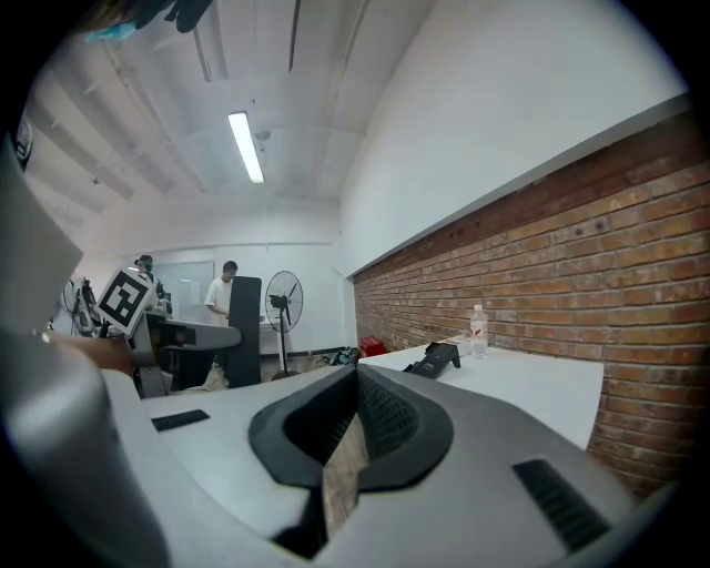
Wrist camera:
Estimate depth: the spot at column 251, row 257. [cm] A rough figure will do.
It's about 282 centimetres away.
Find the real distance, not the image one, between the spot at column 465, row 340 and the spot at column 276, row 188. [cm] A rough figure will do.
Straight line: 367 centimetres.
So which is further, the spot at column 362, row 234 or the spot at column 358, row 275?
The farther one is the spot at column 358, row 275.
